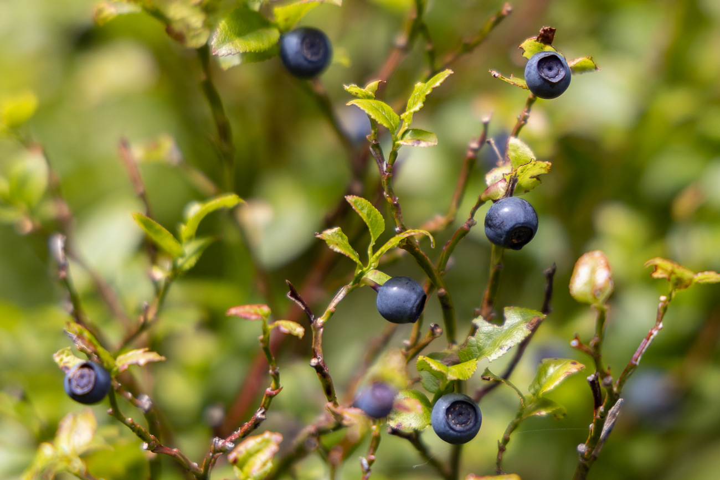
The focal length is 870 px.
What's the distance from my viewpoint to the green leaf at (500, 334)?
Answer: The depth is 13.3 centimetres.
